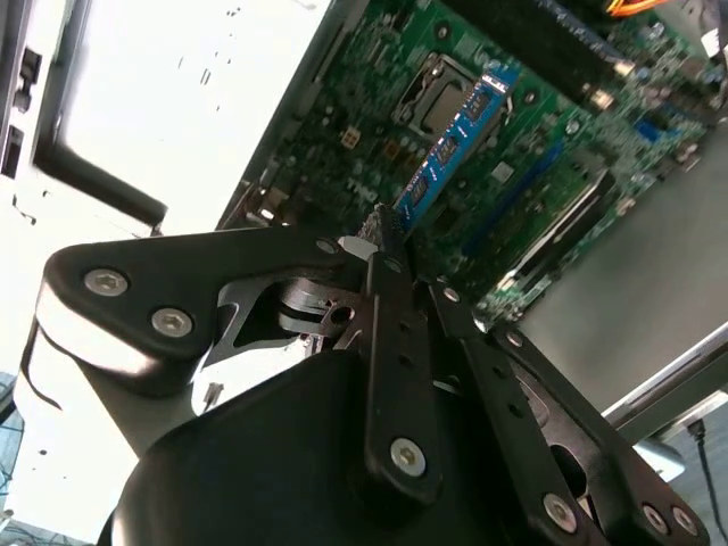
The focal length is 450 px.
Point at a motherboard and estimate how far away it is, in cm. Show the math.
Pixel: (509, 147)
Edge pixels: (329, 54), (638, 199)
Apparent size = sqrt((638 - 329)^2 + (199 - 54)^2) = 341 px
Real size ≈ 25.4 cm
Distance = focal length * real size / apparent size = 450 * 25.4 / 341 = 33.5 cm
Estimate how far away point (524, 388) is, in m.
0.112
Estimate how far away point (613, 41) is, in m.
0.289
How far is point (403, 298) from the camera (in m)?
0.109
